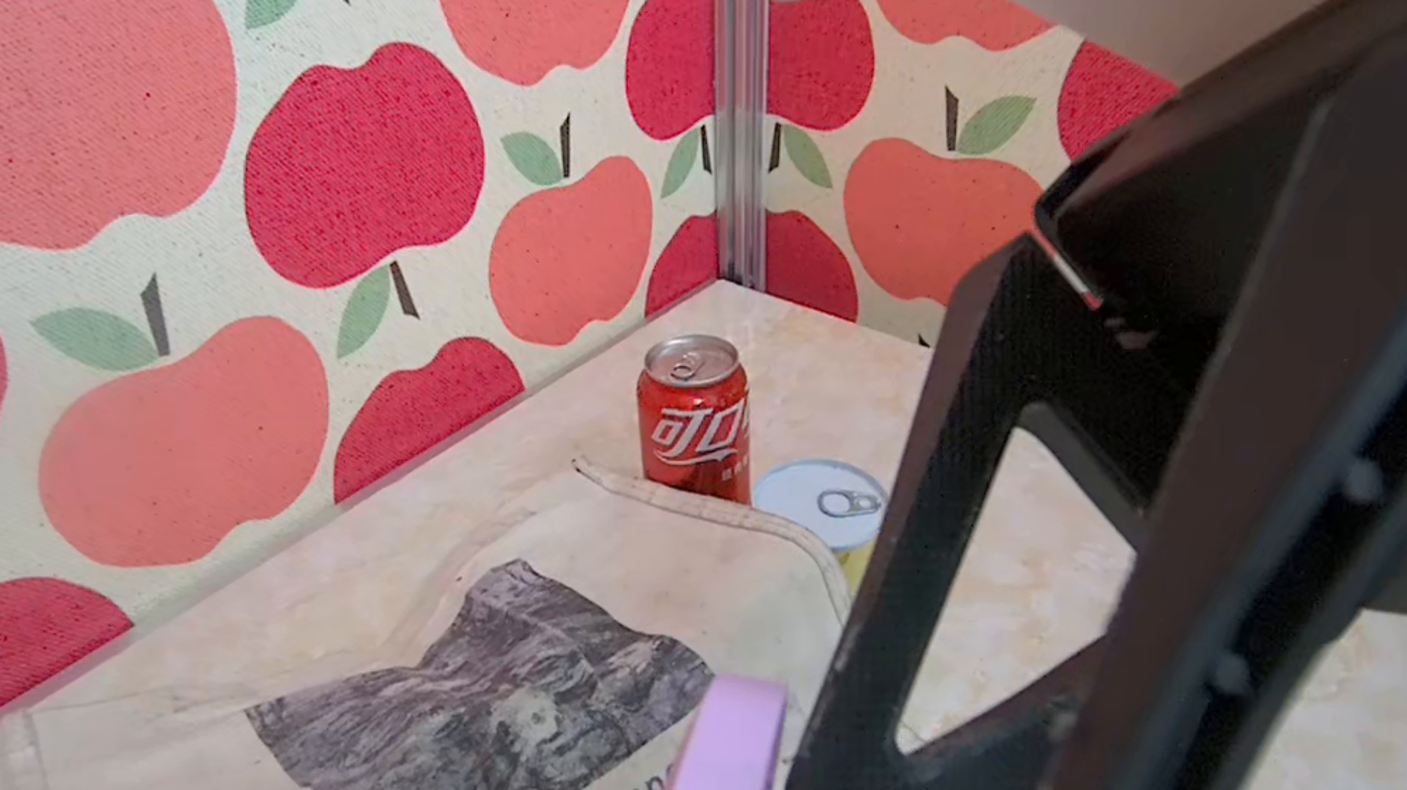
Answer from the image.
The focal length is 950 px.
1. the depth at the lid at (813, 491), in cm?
52.8 centimetres
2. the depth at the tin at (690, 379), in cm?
52.9 centimetres
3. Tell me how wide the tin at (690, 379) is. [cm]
6.1 centimetres
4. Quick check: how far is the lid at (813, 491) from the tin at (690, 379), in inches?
3.5 inches
